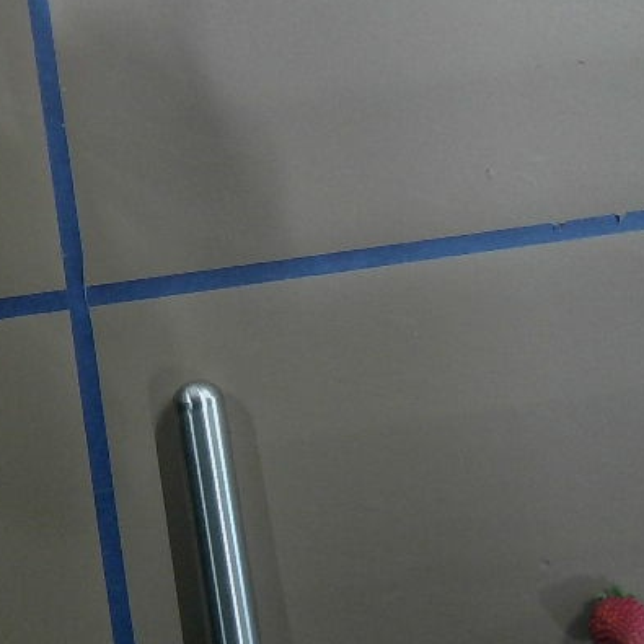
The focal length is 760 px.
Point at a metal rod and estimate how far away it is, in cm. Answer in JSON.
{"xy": [201, 405], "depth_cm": 34.6}
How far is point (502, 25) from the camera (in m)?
0.371
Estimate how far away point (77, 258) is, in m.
0.364
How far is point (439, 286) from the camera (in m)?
0.367
